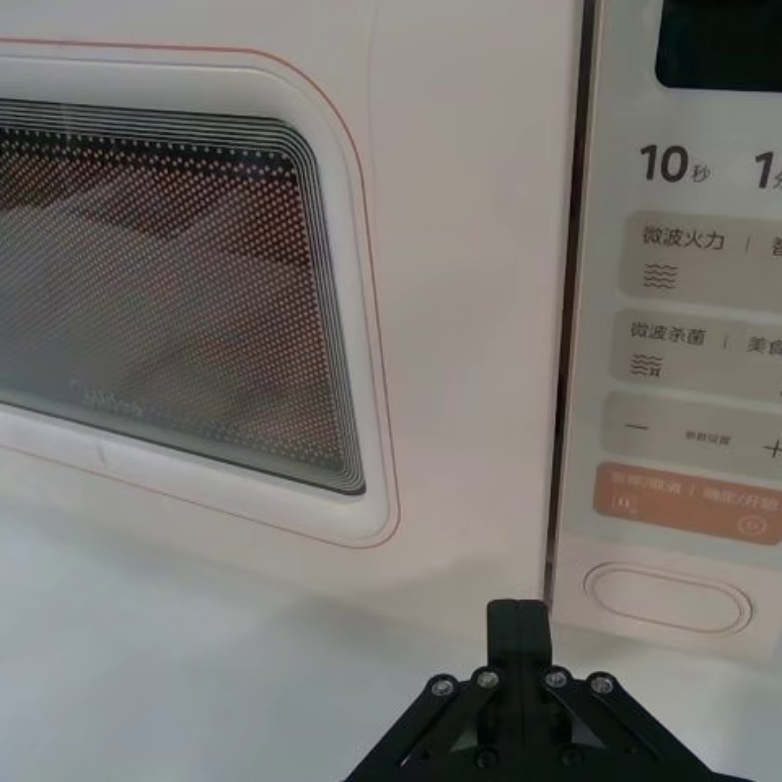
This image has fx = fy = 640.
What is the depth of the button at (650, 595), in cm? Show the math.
Real size ≈ 5.7 cm
Endpoints: (585, 580), (750, 618)
Size in the image = √((750 − 585)² + (618 − 580)²) = 169 px
Depth = focal length × real size / size in the image = 640 × 5.7 / 169 = 21.6 cm
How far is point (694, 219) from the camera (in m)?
0.150
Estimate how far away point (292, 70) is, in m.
0.133
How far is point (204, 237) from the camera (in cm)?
17.0
